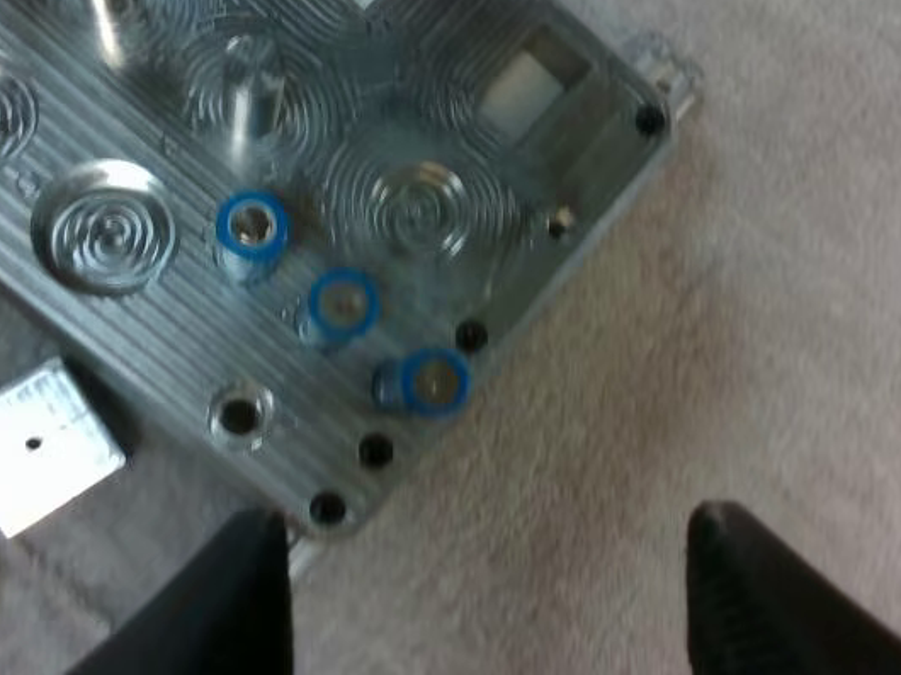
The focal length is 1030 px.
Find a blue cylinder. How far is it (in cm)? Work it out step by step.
Position in the image: (252, 220)
Opposite edges: (216, 237), (288, 237)
Apparent size = 288 - 216 = 72 px
Actual size ≈ 1.8 cm
Distance = focal length * actual size / apparent size = 1030 * 1.8 / 72 = 25.8 cm
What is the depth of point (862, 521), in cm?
40.1
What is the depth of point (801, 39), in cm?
42.1
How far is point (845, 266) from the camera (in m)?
0.412
